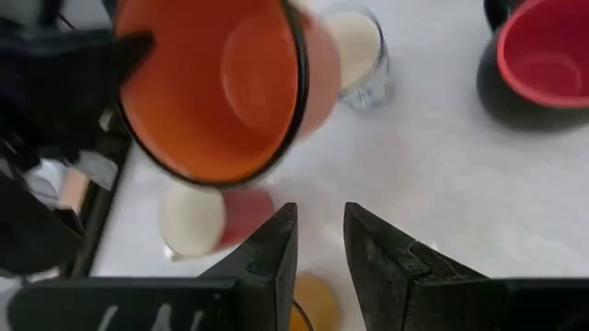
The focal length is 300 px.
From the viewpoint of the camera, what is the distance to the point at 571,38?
0.232 meters

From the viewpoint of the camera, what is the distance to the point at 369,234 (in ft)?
0.270

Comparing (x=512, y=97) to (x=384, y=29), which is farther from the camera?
(x=384, y=29)

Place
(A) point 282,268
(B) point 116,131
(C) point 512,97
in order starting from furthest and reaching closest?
(B) point 116,131 → (C) point 512,97 → (A) point 282,268

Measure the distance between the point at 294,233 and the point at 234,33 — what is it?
0.472 feet

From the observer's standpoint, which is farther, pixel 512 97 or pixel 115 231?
pixel 115 231

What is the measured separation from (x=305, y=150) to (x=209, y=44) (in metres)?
0.233

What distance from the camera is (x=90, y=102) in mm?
142

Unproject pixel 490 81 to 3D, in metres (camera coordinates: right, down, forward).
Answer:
(0.151, -0.068, 0.229)

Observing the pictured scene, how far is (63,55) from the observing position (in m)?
0.128

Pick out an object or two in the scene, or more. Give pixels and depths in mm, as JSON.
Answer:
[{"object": "red-sided mug", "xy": [199, 221], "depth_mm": 312}]

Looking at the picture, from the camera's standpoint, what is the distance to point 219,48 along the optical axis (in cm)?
18.7

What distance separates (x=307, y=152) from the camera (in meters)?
0.399

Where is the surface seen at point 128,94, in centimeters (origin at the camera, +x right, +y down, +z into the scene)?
(-9.1, -4.0, 16.0)

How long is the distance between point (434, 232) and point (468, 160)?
3.34 inches

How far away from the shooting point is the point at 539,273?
0.912ft

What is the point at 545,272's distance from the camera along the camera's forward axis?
27.6cm

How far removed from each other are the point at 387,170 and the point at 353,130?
0.218 ft
